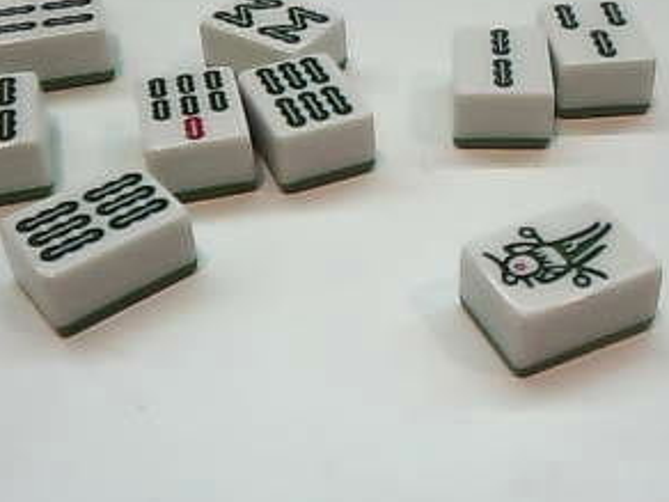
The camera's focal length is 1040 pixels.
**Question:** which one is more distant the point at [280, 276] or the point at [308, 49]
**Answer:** The point at [308, 49]

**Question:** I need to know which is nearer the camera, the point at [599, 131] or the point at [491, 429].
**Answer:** The point at [491, 429]

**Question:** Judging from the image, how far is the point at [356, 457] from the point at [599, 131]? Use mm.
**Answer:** 156 millimeters

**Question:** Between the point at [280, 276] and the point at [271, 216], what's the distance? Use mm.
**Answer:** 28 millimeters

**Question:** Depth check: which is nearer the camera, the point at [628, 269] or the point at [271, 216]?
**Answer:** The point at [628, 269]

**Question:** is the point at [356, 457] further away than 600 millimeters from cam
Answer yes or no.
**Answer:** No

